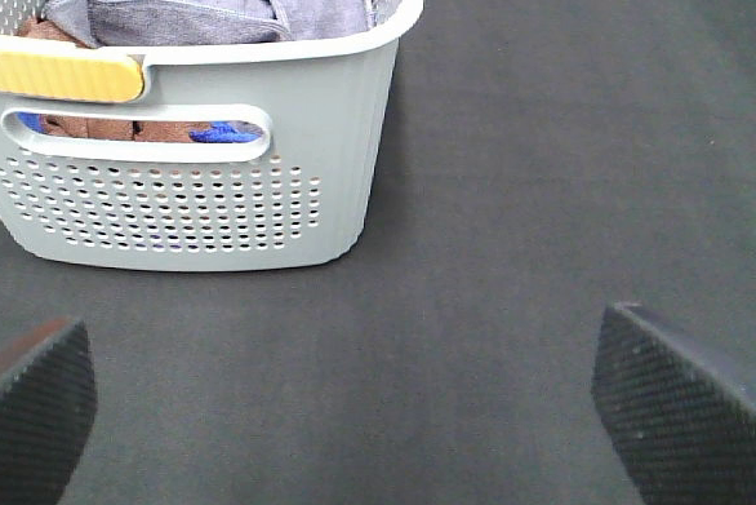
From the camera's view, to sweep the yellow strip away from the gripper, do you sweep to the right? No
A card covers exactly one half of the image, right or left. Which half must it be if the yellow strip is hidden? Left
